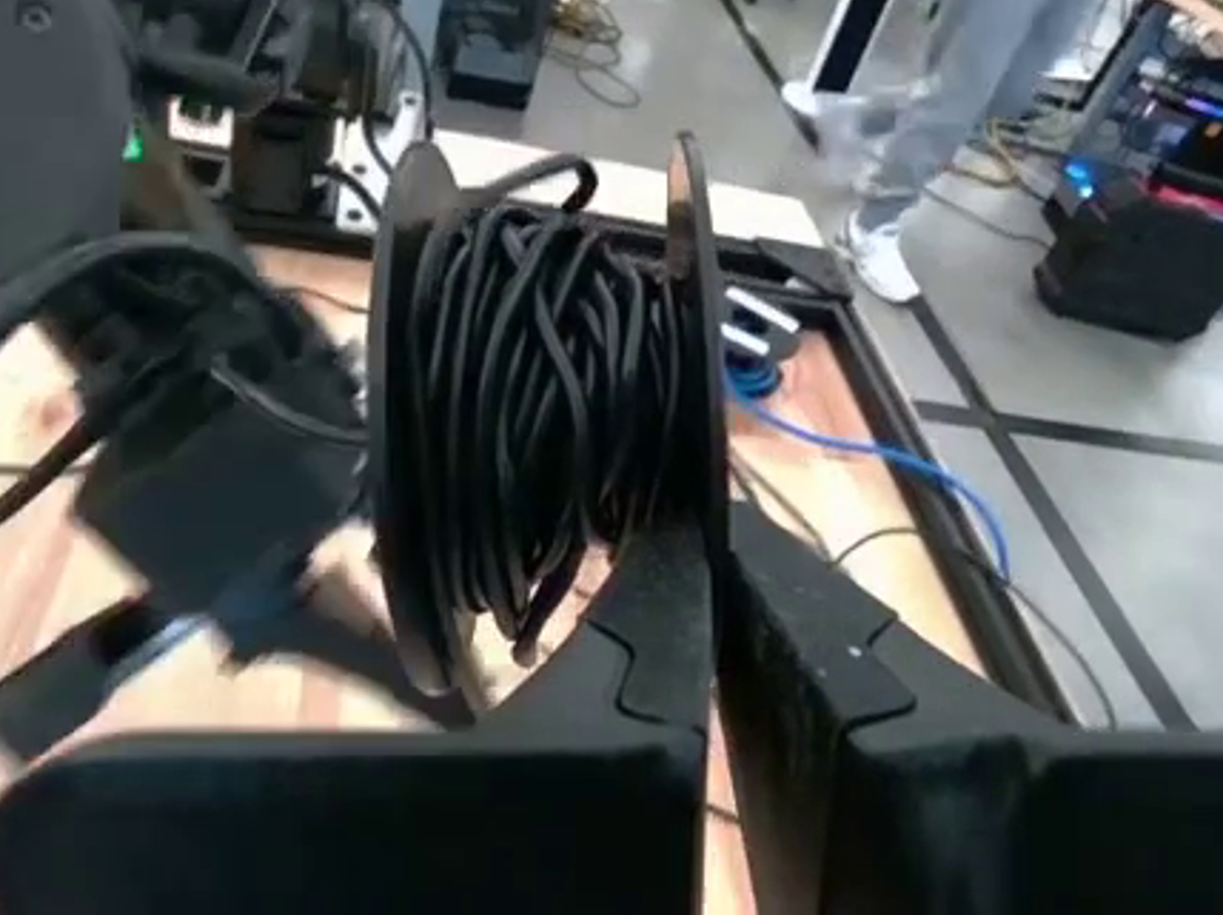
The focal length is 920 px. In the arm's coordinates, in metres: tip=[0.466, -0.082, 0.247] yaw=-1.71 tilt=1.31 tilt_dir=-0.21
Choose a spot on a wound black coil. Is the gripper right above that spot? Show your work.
Wound black coil: pixel (537, 431)
Where the gripper would land: (707, 549)
Error right in the image ≈ -0.023 m
Error up in the image ≈ 0.011 m
Image right, in the arm's axes = (cos(yaw), sin(yaw)) = (cos(-1.71), sin(-1.71)) = (-0.139, -0.990)
Image up, in the arm's axes = (-sin(yaw), cos(yaw)) = (0.990, -0.139)
Move = error right * image right + error up * image up = -0.023 * (-0.139, -0.990) + 0.011 * (0.990, -0.139) = (0.014, 0.021) m
Target = tip + move = (0.466, -0.082) + (0.014, 0.021) = (0.480, -0.061) m
Distance to move = sqrt(0.014^2 + 0.021^2) = 0.025 m
Lined up (within 0.02 m)? 0.025 >= 0.02, so no
